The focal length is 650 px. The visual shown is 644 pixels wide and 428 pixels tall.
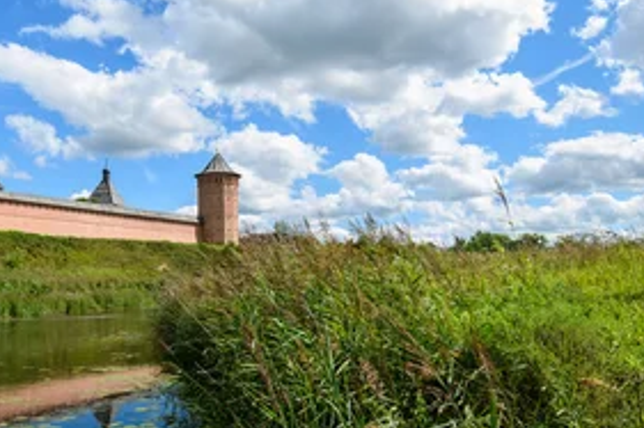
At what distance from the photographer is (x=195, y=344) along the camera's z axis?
752cm

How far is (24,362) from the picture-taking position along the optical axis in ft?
39.5

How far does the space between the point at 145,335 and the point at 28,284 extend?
1221 centimetres

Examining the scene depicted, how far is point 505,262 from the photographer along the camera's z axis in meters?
6.93

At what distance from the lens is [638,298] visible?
583 centimetres

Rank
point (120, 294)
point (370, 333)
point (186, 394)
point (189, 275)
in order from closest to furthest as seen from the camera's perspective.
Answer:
point (370, 333) → point (186, 394) → point (189, 275) → point (120, 294)

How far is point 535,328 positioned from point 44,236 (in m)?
38.9

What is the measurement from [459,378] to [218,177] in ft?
167

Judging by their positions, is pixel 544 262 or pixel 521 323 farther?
pixel 544 262

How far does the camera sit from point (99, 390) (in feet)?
30.8

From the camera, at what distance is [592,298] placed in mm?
5727

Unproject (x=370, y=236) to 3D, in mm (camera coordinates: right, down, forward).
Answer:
(427, 218, 6089)

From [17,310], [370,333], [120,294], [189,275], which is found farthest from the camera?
[120,294]

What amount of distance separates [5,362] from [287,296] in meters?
9.49

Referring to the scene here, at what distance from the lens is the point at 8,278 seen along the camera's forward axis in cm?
2758

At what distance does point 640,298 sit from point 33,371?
9.55 meters

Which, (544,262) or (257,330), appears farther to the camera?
(544,262)

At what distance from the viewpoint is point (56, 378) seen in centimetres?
1036

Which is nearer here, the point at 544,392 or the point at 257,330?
the point at 544,392

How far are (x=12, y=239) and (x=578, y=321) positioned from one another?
37.1 meters

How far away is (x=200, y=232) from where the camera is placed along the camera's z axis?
53185 millimetres

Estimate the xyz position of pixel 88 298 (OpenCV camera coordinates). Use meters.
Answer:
(-9.42, 3.43, 25.63)

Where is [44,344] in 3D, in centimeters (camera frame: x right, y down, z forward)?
(-651, 307, 1488)
